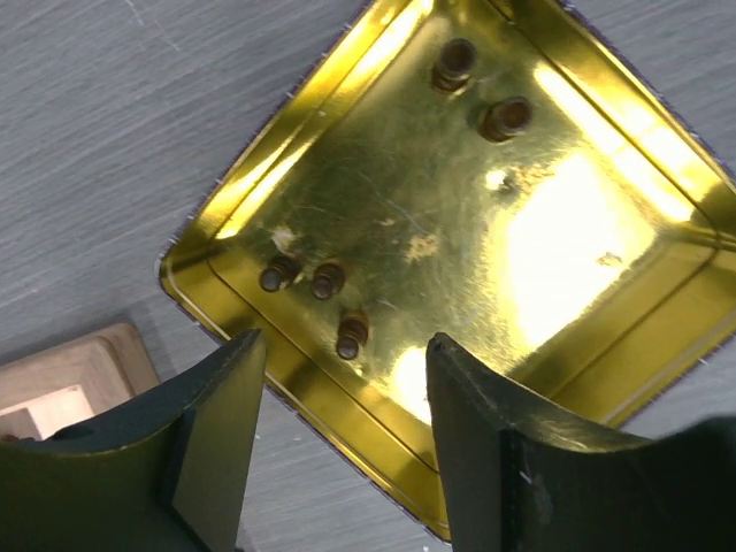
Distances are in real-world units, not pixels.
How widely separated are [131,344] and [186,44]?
5.75 inches

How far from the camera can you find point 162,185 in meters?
0.237

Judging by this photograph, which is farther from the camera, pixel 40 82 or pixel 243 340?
pixel 40 82

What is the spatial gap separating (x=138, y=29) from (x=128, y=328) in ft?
0.468

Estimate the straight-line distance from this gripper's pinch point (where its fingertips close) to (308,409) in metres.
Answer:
0.064

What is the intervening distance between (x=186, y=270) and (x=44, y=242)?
0.102 m

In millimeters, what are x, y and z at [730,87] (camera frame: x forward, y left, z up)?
(209, -149, 77)

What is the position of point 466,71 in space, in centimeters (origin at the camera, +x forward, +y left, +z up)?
(18.2, -3.5, 7.4)

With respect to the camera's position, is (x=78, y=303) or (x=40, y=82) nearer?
(x=40, y=82)

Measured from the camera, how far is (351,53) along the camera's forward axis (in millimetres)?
188

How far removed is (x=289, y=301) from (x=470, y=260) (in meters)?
0.088

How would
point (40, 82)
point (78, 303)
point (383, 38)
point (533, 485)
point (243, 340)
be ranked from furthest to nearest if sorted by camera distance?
point (78, 303)
point (40, 82)
point (383, 38)
point (243, 340)
point (533, 485)

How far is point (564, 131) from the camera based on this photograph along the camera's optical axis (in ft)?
0.699

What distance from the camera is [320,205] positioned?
0.750ft

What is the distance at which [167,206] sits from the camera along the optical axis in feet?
0.784

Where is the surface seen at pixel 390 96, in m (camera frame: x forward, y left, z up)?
(0.217, -0.010, 0.078)

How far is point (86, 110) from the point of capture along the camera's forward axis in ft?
0.764

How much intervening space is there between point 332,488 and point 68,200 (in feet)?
0.658

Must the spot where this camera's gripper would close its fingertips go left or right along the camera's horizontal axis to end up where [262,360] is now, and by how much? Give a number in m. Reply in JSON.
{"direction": "left", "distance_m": 0.023}

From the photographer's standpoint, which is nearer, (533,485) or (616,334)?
(533,485)

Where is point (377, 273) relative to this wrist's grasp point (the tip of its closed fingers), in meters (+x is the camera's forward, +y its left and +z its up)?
(0.083, -0.012, 0.021)

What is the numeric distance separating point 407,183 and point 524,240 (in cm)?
5.8

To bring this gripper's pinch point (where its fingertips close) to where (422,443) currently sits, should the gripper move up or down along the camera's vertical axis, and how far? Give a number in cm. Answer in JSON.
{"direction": "down", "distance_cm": 6.3}

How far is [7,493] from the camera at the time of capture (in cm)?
4.2

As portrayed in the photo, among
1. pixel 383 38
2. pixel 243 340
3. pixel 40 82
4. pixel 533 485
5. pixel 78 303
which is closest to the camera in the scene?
pixel 533 485

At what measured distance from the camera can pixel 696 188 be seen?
19.4cm

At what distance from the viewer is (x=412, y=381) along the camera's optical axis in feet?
0.792
